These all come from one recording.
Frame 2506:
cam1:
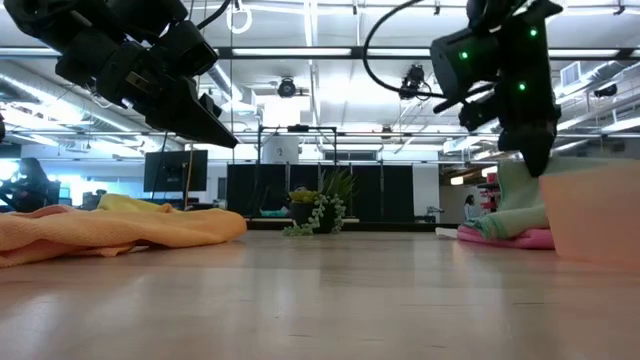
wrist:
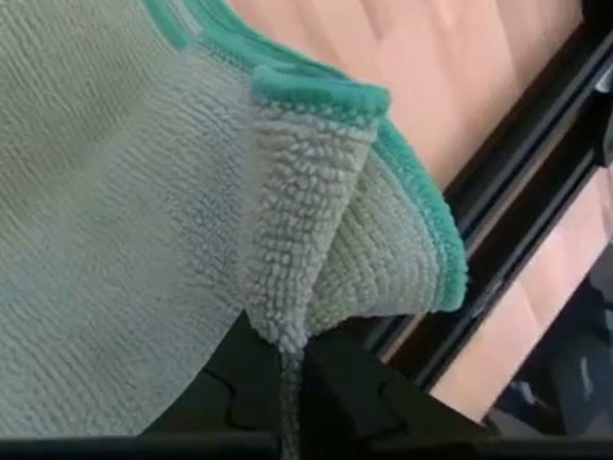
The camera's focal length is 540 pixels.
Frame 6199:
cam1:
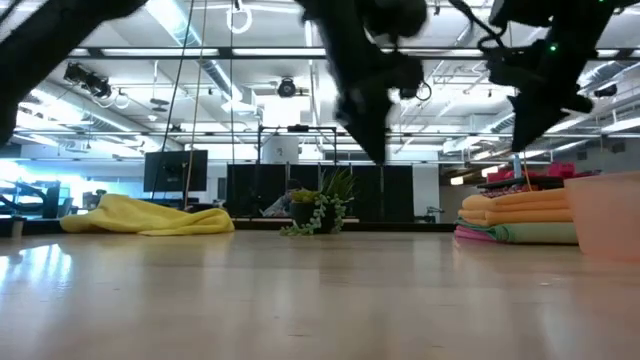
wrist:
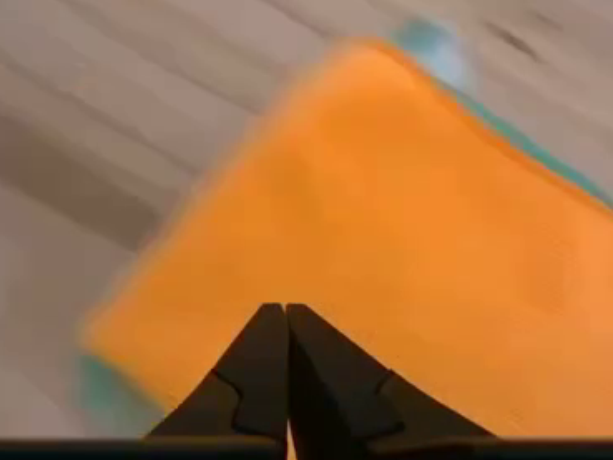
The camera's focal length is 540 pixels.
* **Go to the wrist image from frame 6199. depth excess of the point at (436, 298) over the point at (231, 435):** 155 mm
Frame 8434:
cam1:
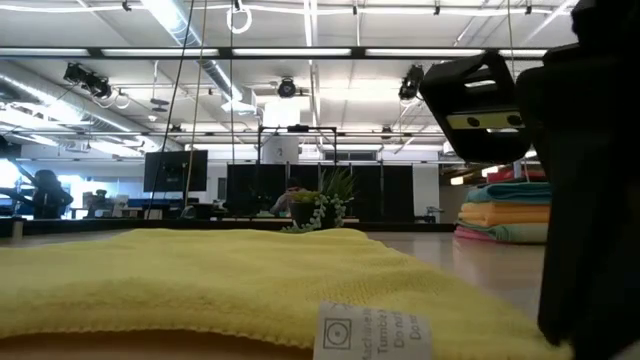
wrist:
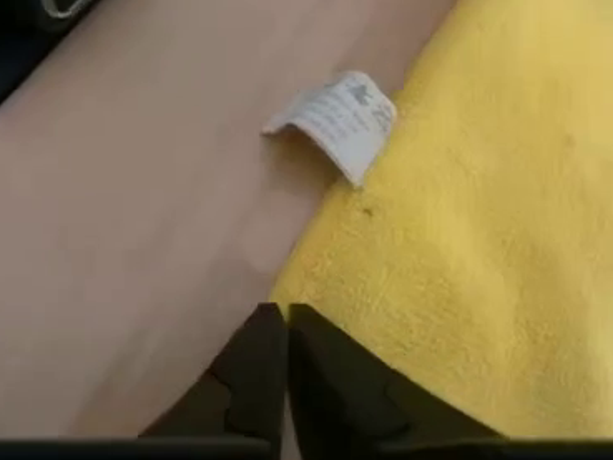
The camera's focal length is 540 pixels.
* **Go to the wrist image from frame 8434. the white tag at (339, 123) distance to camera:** 109 mm
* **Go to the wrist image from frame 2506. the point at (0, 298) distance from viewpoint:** 150 mm
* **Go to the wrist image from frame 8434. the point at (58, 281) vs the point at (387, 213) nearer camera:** the point at (58, 281)
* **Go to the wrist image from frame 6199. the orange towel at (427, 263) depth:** 216 mm
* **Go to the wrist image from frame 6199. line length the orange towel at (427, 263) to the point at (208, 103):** 122 mm
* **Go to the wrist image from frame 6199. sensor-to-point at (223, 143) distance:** 246 mm
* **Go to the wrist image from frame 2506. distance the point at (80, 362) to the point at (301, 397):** 102 mm
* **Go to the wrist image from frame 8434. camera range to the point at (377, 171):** 117 mm
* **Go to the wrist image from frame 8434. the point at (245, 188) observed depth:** 106 mm
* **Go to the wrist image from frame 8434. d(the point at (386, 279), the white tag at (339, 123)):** 32 mm
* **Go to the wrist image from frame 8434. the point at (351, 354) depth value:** 83 mm
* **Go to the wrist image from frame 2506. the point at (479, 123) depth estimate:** 292 mm
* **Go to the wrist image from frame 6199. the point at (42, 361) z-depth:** 218 mm
